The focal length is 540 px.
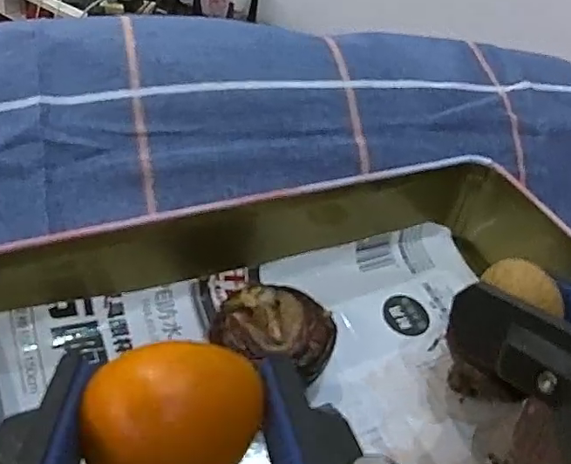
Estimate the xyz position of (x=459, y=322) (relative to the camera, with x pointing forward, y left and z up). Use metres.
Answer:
(0.134, -0.046, -0.023)

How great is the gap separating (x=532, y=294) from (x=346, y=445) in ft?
0.243

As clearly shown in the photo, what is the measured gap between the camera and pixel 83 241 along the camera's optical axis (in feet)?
0.459

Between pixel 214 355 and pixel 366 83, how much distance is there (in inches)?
6.34

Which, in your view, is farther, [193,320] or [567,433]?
[193,320]

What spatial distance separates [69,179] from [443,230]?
156mm

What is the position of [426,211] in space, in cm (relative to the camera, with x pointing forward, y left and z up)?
(21.4, -5.8, 0.8)

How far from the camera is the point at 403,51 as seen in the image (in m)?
0.245

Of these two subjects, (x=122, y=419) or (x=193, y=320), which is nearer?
(x=122, y=419)

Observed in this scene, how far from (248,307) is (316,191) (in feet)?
0.147

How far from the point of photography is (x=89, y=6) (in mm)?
1320

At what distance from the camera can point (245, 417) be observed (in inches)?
3.90

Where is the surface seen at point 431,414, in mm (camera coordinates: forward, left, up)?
(164, -50, -59)

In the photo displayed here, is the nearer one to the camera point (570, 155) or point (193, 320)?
point (193, 320)

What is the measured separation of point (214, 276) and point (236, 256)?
0.41 inches

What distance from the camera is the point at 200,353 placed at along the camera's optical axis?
0.102m

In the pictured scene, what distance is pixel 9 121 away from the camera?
18.1cm

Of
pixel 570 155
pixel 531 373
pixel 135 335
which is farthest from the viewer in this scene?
pixel 570 155

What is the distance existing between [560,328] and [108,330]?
129 mm

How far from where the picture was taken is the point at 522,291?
13.1 cm

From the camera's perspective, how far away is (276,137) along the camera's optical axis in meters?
0.212

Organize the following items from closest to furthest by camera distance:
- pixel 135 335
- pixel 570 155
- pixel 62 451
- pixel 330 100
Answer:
1. pixel 62 451
2. pixel 135 335
3. pixel 330 100
4. pixel 570 155

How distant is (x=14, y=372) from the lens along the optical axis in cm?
14.0
